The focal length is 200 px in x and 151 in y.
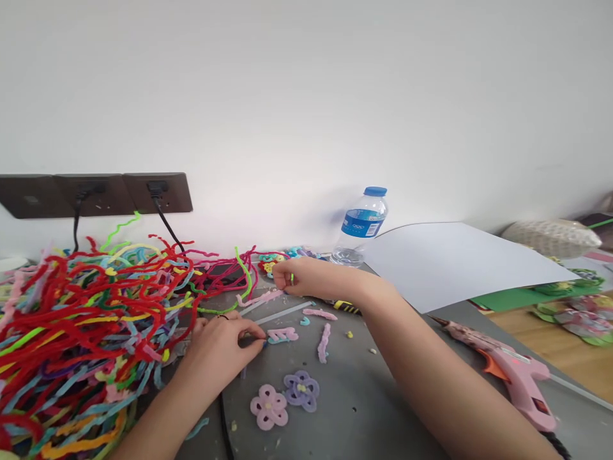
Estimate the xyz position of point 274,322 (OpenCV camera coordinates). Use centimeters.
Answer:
(-5.1, 19.4, 31.1)

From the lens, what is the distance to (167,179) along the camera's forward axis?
24.0cm

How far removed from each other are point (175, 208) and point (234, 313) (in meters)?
0.23

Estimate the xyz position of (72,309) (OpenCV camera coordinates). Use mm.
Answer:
(-221, 103, 136)

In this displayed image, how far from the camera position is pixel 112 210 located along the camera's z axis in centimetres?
23.5

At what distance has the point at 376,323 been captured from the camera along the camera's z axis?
0.695 feet

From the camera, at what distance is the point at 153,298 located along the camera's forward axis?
7.25 inches

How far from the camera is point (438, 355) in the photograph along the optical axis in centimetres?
20.8

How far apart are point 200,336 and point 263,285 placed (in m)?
0.17

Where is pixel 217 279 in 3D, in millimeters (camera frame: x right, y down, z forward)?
(-154, 116, 319)

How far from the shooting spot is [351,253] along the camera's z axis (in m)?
0.50

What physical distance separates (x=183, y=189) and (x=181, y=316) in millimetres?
258

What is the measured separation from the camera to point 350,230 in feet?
1.32

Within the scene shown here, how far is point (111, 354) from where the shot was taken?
14.5 cm

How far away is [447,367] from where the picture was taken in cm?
20.9

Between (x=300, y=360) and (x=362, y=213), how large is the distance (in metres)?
0.31
